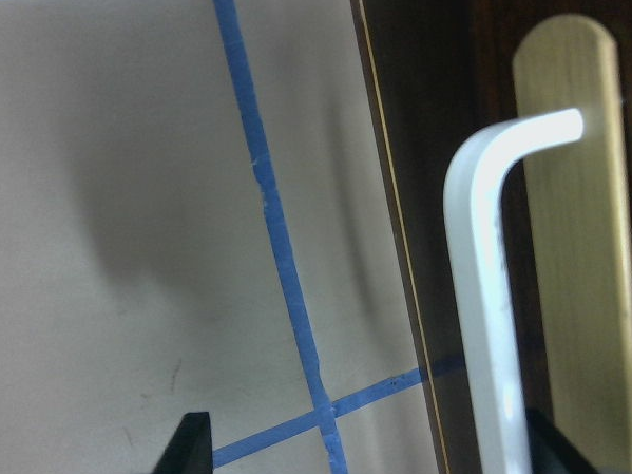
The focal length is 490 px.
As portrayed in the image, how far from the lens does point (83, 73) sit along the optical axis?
22.4cm

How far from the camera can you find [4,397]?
229 mm

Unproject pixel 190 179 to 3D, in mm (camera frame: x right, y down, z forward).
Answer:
(-62, -28, 244)

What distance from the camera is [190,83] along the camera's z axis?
23.9 centimetres

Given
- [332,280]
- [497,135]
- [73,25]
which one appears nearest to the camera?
[497,135]

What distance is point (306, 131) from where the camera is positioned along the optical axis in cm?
25.9

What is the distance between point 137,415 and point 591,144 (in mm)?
234

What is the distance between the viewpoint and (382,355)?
0.289 m

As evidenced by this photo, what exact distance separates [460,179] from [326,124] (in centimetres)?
14.8

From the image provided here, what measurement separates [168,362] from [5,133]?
0.130 meters

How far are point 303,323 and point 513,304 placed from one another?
0.134 meters

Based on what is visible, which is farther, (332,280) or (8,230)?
(332,280)

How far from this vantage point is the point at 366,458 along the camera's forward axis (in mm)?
293

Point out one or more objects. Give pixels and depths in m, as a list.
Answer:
- drawer (433, 96): 0.211 m

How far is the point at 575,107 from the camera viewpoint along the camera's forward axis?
0.425ft

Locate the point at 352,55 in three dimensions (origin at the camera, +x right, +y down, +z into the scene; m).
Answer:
(0.020, -0.097, 0.262)

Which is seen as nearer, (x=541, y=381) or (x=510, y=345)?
(x=510, y=345)

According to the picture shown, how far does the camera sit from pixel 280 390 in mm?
271
